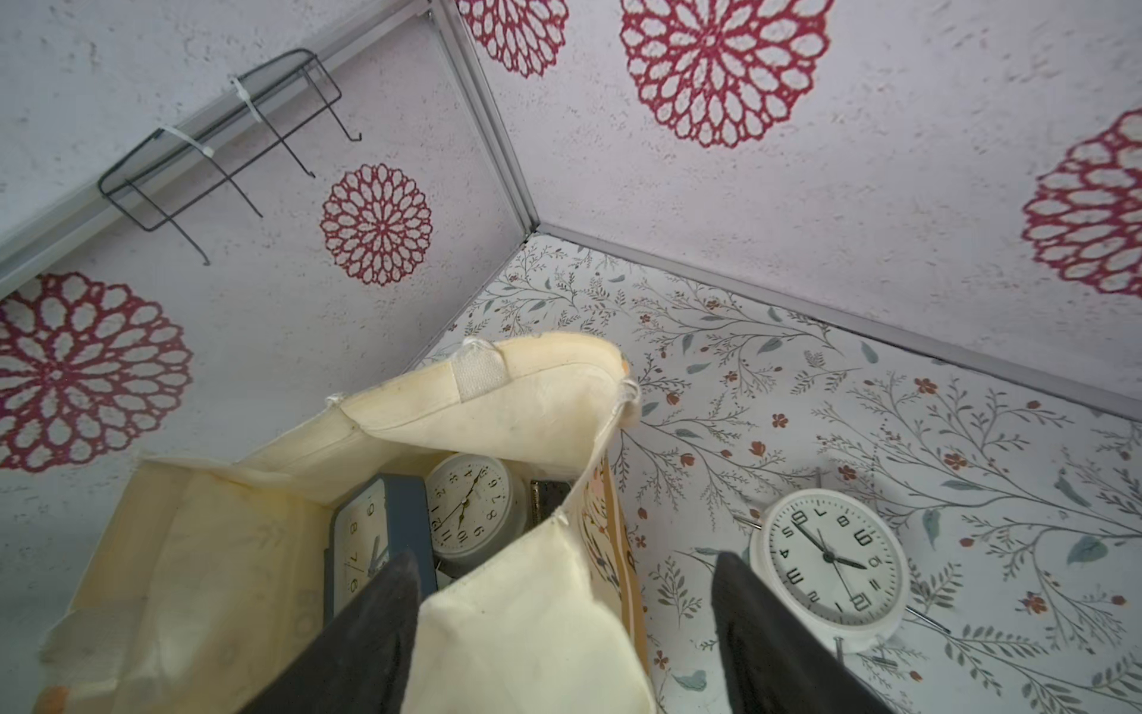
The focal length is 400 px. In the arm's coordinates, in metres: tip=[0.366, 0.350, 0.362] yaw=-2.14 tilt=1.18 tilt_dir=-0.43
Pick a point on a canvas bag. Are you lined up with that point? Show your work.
Canvas bag: at (532, 618)
Spot straight below the gripper: (692, 672)
Offset right in the image: about -0.054 m
Offset up in the image: about 0.009 m
Image right, in the arm's axes = (cos(yaw), sin(yaw)) = (cos(-2.14), sin(-2.14)) = (-0.539, -0.842)
Image up, in the arm's axes = (-sin(yaw), cos(yaw)) = (0.842, -0.539)
Move = offset right * image right + offset up * image up = -0.054 * (-0.539, -0.842) + 0.009 * (0.842, -0.539) = (0.037, 0.041) m
New position = tip + move = (0.366, 0.350) + (0.037, 0.041) = (0.403, 0.391) m
Distance to move = sqrt(0.037^2 + 0.041^2) = 0.055 m
Lined up (within 0.02 m)? 0.055 >= 0.02, so no
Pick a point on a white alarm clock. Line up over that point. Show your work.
White alarm clock: at (831, 560)
Spot straight below the gripper: (692, 672)
Offset right in the image: about 0.127 m
Offset up in the image: about 0.065 m
Image right, in the arm's axes = (cos(yaw), sin(yaw)) = (cos(-2.14), sin(-2.14)) = (-0.539, -0.842)
Image up, in the arm's axes = (-sin(yaw), cos(yaw)) = (0.842, -0.539)
Move = offset right * image right + offset up * image up = 0.127 * (-0.539, -0.842) + 0.065 * (0.842, -0.539) = (-0.014, -0.142) m
New position = tip + move = (0.366, 0.350) + (-0.014, -0.142) = (0.352, 0.208) m
Distance to move = sqrt((-0.014)^2 + (-0.142)^2) = 0.143 m
Lined up to begin with (within 0.02 m)? 0.143 >= 0.02, so no
